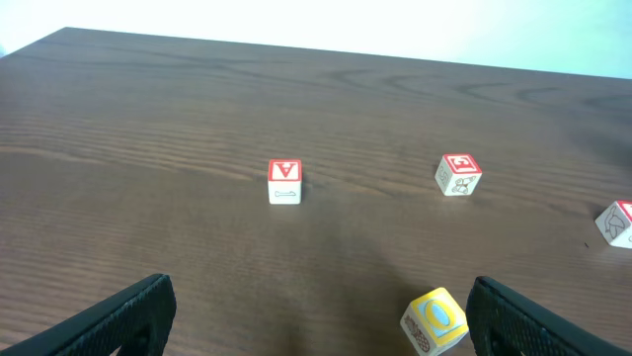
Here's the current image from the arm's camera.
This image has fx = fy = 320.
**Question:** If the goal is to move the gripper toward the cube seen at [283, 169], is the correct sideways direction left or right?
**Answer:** Left.

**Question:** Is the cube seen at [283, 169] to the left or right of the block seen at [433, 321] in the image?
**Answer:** Left.

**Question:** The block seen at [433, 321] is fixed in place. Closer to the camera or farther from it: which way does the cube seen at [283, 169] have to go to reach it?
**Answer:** Closer.

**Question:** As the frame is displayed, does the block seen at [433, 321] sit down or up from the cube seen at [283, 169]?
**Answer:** Down.

